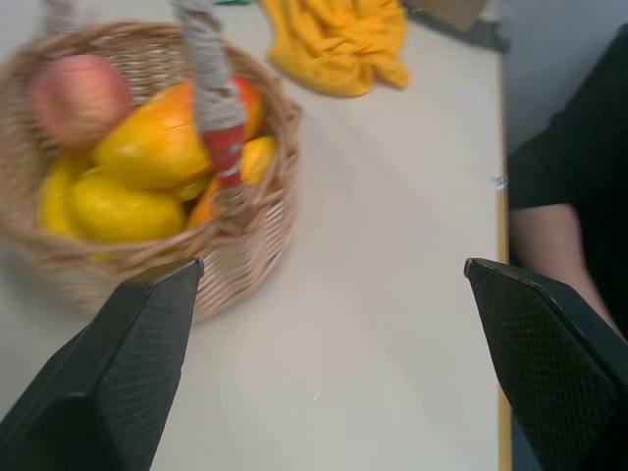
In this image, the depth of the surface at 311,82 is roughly 17 inches.
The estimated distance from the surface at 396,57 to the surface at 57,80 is 15 inches.
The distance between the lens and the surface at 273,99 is 11 inches.
